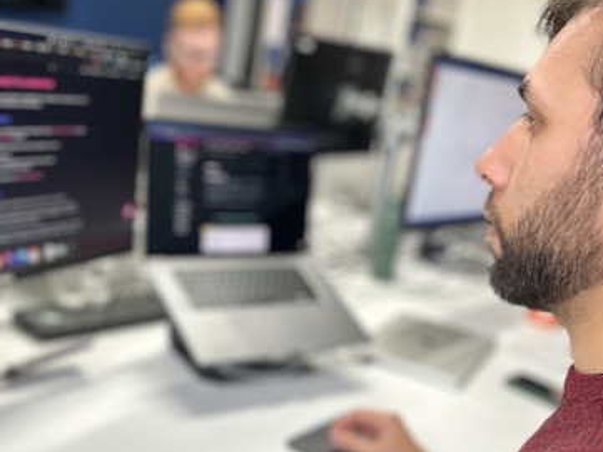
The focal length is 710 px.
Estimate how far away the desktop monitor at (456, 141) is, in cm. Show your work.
Endpoints: (471, 61), (436, 226)
Real size ≈ 38.9 cm
Apparent size = √((471 - 436)² + (226 - 61)²) = 169 px
Distance from the camera = focal length · real size / apparent size = 710 · 38.9 / 169 = 163.4 cm
